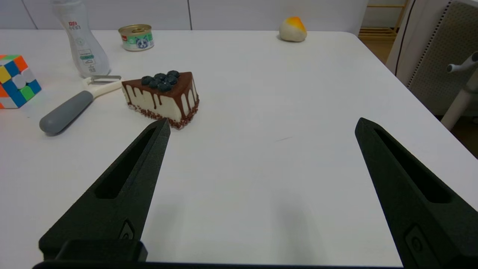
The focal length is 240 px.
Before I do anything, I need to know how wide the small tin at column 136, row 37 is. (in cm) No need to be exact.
Approximately 7cm
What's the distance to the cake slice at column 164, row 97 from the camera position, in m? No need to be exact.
Approximately 0.29m
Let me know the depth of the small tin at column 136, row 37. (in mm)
Approximately 518mm
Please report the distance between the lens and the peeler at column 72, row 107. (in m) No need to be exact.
Approximately 0.33m
